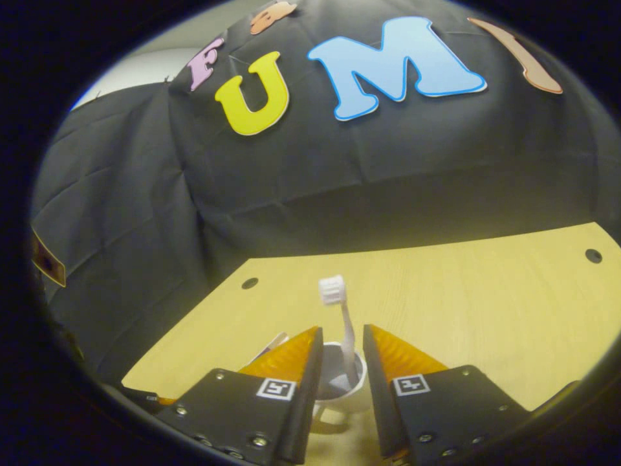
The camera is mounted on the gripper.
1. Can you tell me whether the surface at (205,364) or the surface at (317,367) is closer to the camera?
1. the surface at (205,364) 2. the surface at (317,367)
2
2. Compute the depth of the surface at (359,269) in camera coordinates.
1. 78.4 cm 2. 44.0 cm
2
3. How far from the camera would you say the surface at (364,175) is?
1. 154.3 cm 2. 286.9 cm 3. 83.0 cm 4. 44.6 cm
4
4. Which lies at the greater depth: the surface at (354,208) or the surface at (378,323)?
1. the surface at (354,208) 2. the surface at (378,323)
1
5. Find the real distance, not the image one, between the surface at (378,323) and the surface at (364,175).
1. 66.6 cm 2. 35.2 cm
2
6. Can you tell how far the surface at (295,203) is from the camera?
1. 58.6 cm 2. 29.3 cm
1
